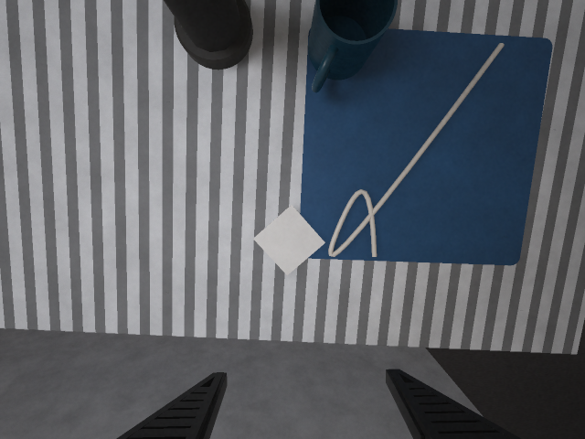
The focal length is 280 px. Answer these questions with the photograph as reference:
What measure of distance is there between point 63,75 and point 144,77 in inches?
3.93

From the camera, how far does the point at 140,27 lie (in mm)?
340

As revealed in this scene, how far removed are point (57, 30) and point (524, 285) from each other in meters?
0.701

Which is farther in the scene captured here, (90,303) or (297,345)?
(297,345)

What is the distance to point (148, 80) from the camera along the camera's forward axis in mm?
348

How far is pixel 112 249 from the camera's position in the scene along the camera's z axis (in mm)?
375

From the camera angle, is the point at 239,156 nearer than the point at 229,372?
Yes

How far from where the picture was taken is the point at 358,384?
67.8 centimetres

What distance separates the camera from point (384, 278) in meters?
0.390

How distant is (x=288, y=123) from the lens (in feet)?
1.177

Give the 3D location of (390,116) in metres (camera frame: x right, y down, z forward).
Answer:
(0.128, -0.134, 0.360)

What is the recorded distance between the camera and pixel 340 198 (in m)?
0.372

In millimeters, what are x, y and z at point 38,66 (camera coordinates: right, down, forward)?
(-314, -189, 343)

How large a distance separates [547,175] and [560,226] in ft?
0.249

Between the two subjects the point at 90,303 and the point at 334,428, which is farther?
the point at 334,428

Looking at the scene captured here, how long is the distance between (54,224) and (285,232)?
308mm

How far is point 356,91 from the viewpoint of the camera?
1.163 ft
